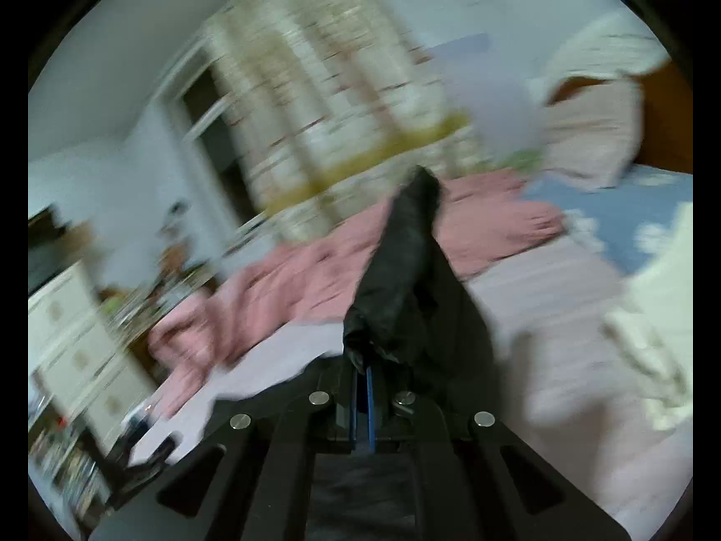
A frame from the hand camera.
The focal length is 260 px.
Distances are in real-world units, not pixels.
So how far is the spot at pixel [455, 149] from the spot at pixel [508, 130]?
about 334 mm
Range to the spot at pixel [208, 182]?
about 1657 mm
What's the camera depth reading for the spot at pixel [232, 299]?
about 812 mm
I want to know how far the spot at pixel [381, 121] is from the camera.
about 1043 mm
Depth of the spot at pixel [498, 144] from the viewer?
about 1008 mm
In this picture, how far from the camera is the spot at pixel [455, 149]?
about 1025 mm
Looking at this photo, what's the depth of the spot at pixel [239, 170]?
about 1565 mm
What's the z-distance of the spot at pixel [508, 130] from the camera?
about 960 mm
